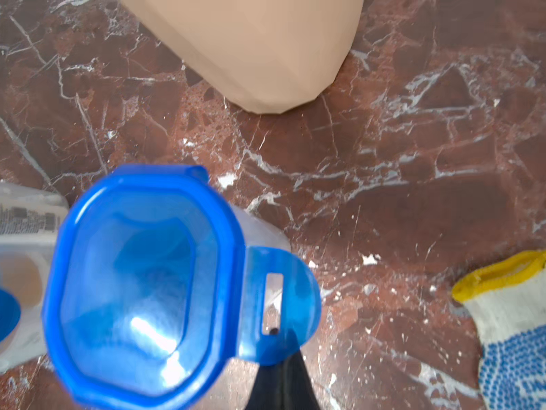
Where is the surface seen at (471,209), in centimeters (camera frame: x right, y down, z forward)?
(16.6, 0.3, 18.7)

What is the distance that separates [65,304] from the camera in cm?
9.2

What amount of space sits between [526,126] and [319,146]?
17.0cm

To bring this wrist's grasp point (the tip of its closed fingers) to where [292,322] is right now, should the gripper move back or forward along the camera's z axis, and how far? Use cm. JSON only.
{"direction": "back", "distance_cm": 1.9}

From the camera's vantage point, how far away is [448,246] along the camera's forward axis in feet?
0.612

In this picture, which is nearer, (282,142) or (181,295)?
(181,295)

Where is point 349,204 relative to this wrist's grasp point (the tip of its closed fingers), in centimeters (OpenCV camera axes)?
(6.8, -5.2, 11.7)

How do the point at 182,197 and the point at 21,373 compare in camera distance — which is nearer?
the point at 182,197

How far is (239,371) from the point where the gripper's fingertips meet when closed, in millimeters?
155

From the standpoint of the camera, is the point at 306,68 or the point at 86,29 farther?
the point at 86,29

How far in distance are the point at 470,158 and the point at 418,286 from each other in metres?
0.111

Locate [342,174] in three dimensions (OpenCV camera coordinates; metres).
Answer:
(0.066, -0.027, 0.218)

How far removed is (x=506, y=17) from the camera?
0.660 ft

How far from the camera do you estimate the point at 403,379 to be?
0.181 meters

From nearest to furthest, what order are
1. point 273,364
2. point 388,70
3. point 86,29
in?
point 273,364 < point 388,70 < point 86,29

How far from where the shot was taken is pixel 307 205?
0.221m

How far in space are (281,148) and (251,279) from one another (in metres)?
0.177

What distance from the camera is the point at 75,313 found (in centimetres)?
9.1

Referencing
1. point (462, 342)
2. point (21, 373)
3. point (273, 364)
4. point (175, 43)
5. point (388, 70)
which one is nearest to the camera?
point (273, 364)

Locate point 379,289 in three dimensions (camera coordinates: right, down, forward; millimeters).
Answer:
(92, 68, 195)

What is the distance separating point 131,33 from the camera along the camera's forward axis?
316mm

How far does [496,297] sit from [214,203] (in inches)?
8.34

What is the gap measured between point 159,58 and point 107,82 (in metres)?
0.080

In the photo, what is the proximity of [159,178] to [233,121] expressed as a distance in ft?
0.600

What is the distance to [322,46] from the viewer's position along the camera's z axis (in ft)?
0.542

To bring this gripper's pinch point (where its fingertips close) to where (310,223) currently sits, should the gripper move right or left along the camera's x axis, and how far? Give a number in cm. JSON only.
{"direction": "right", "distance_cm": 3.2}

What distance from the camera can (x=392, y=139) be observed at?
0.211m
